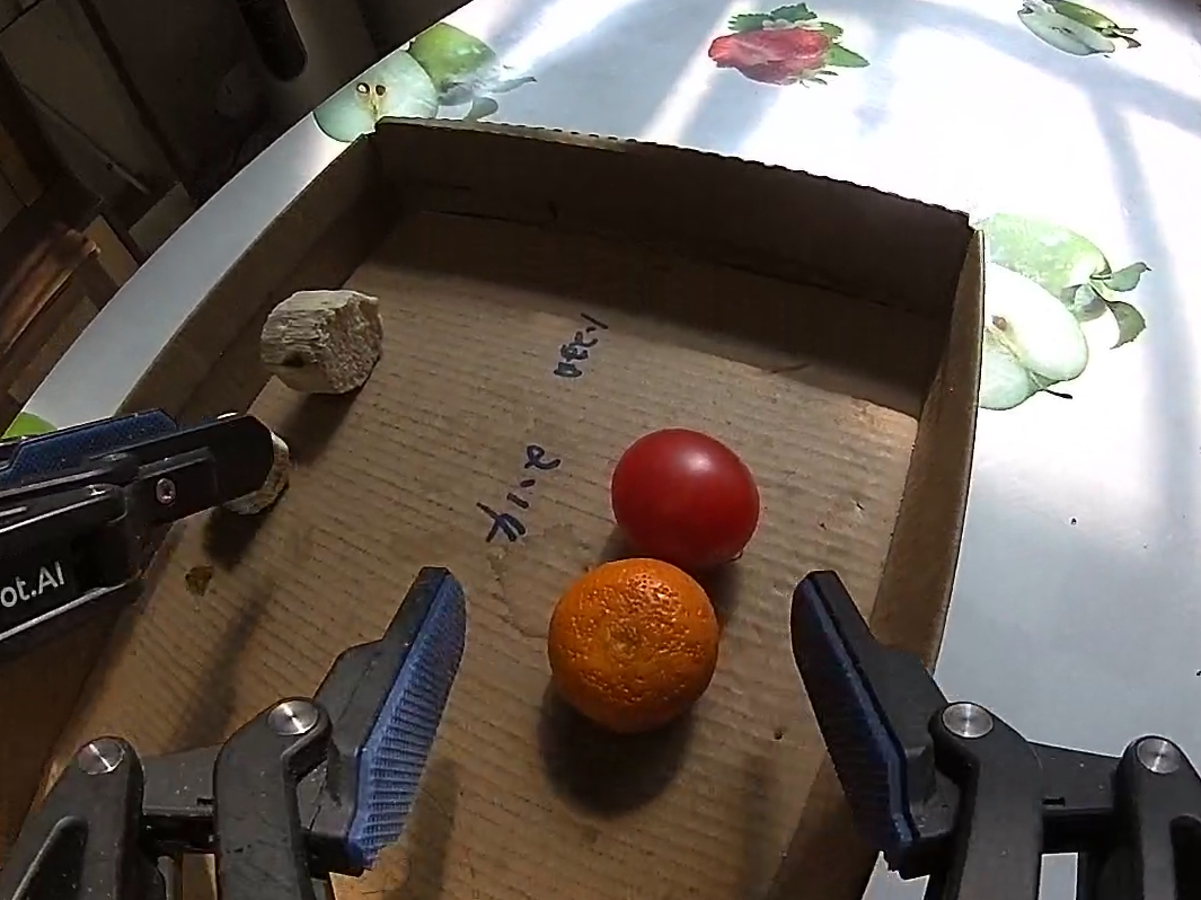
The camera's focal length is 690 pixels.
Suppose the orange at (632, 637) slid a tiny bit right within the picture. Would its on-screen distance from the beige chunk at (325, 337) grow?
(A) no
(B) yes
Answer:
(B) yes
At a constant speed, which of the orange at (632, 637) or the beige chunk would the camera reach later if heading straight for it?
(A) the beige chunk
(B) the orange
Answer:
(A) the beige chunk
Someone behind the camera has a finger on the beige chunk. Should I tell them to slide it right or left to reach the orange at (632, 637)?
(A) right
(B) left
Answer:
(A) right
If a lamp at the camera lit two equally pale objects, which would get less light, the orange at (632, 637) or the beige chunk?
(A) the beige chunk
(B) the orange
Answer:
(A) the beige chunk
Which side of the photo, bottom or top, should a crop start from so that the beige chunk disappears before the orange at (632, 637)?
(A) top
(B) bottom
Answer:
(A) top
